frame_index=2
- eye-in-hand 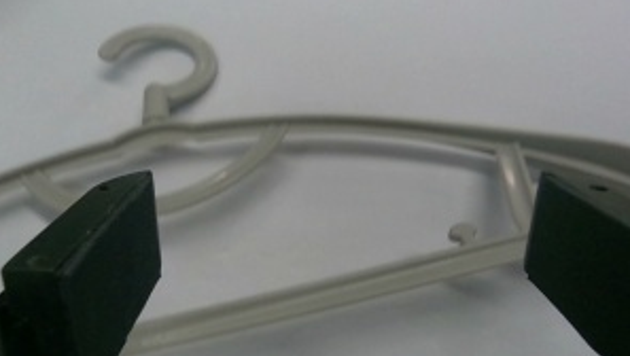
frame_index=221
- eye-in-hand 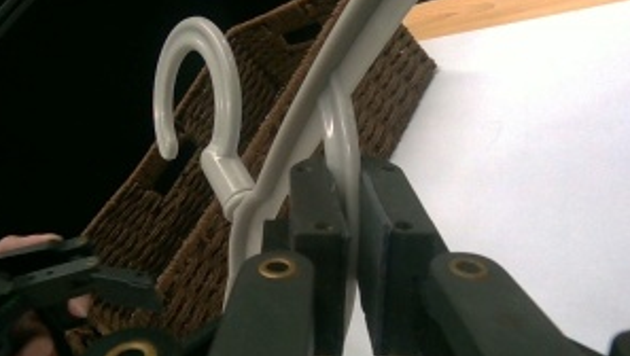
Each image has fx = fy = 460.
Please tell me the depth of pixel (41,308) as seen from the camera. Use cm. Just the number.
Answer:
27.3
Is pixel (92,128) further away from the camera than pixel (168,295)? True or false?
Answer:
True.
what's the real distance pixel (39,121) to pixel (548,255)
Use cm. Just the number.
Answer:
106.6
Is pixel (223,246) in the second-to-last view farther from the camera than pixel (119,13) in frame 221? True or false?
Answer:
False.
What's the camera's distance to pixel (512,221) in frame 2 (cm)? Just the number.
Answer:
20.4
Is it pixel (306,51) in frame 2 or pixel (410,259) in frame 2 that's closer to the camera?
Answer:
pixel (410,259) in frame 2
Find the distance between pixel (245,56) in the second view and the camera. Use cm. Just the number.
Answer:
60.5
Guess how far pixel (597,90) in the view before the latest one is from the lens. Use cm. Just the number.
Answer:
24.4
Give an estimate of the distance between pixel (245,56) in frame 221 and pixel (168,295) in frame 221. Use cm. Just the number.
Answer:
37.7
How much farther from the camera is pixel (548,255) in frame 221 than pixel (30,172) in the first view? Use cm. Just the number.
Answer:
5.7
